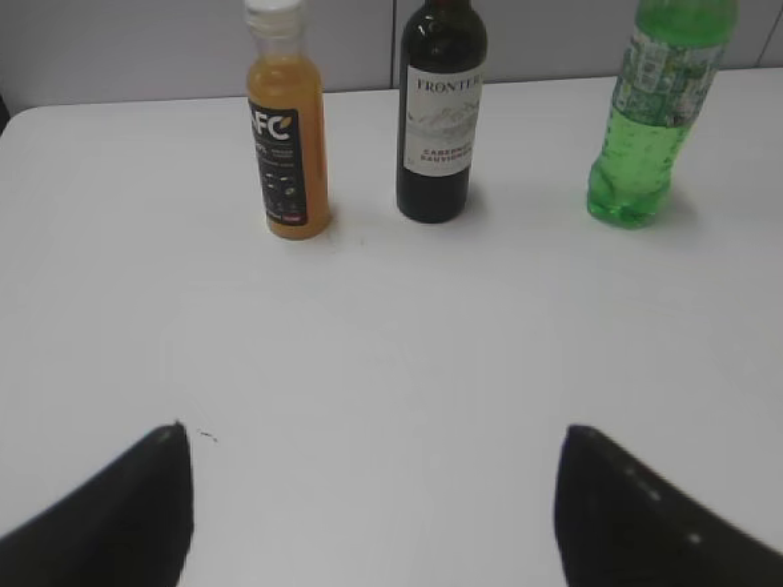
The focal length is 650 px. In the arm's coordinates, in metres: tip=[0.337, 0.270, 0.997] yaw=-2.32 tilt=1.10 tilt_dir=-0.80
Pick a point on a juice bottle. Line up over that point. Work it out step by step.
Juice bottle: at (288, 128)
Where the gripper would land: below the image
Gap right in the image ≈ -0.042 m
Gap up in the image ≈ 0.338 m
Image right, in the arm's axes = (cos(yaw), sin(yaw)) = (cos(-2.32), sin(-2.32)) = (-0.681, -0.732)
Image up, in the arm's axes = (-sin(yaw), cos(yaw)) = (0.732, -0.681)
Move = gap right * image right + gap up * image up = -0.042 * (-0.681, -0.732) + 0.338 * (0.732, -0.681) = (0.276, -0.199) m
Target = tip + move = (0.337, 0.270) + (0.276, -0.199) = (0.613, 0.071) m
Length of the move = sqrt(0.276^2 + (-0.199)^2) = 0.340 m
Lined up already (within 0.02 m)? 0.340 >= 0.02, so no
